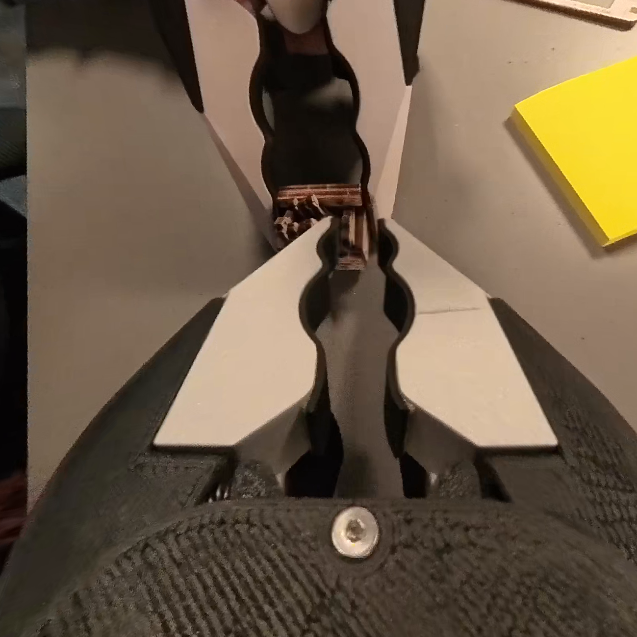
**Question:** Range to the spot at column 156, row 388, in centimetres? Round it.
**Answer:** 8 centimetres

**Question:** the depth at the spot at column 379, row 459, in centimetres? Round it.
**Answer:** 15 centimetres

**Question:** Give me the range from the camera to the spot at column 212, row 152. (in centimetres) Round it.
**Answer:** 21 centimetres

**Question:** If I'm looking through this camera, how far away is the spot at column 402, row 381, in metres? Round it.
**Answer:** 0.08 metres

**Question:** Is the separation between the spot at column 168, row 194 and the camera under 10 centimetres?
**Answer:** No

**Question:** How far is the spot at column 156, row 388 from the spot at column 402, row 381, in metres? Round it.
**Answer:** 0.05 metres

